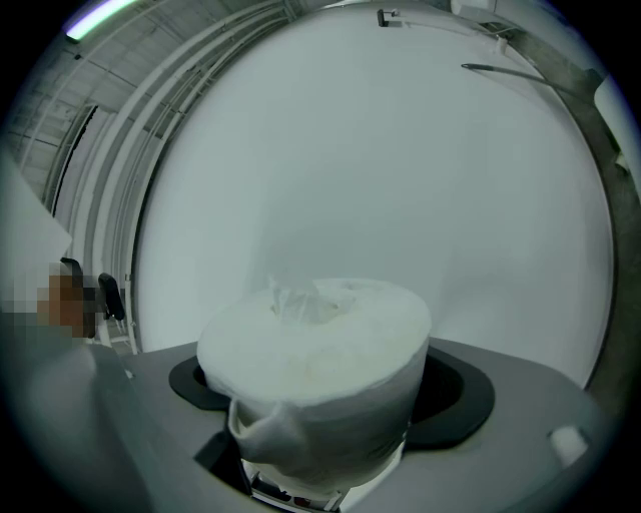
Which is at less depth: the spot at pixel (251, 218) or the spot at pixel (383, 239)? Use a full sentence. -> From the camera's viewpoint, the closer of the spot at pixel (251, 218) and the spot at pixel (383, 239) is the spot at pixel (383, 239).
Would you say the spot at pixel (246, 129) lies more than 30 in from where the camera is? Answer yes or no. -> no
How far away does the spot at pixel (259, 273) sit from the point where this was shot? (in inches) Round it. Use a full sentence. -> Looking through the camera, the spot at pixel (259, 273) is about 11 in away.
How distant is the spot at pixel (268, 160) from the spot at pixel (383, 239)? (in inches) Round it. Use a full sentence. -> The real-world distance between the spot at pixel (383, 239) and the spot at pixel (268, 160) is approximately 11 in.
